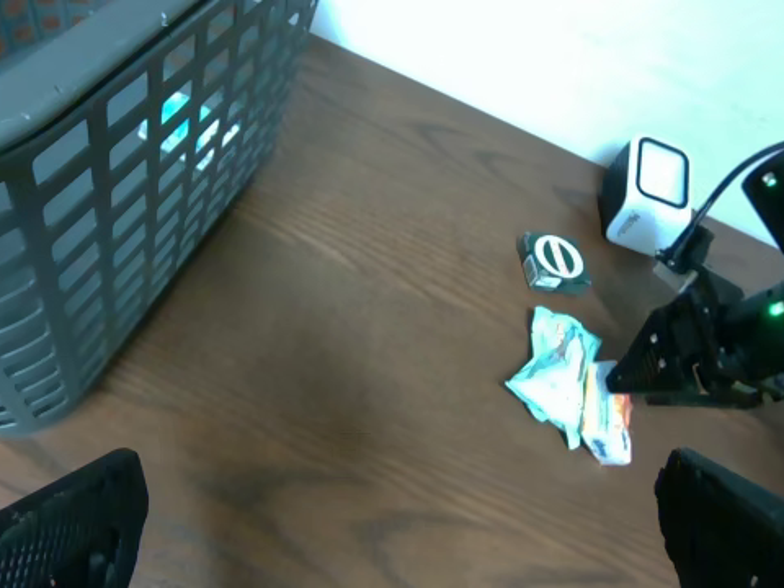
the grey basket seen at (61, 172) left-right relation to gripper = left
gap fingertips the crinkled turquoise plastic packet seen at (547, 384) = 14.7 inches
wrist frame vert delta from the tool axis to the grey basket seen at (61, 172) = 1.2 inches up
end effector approach offset of the grey basket seen at (61, 172) = 4.2 inches
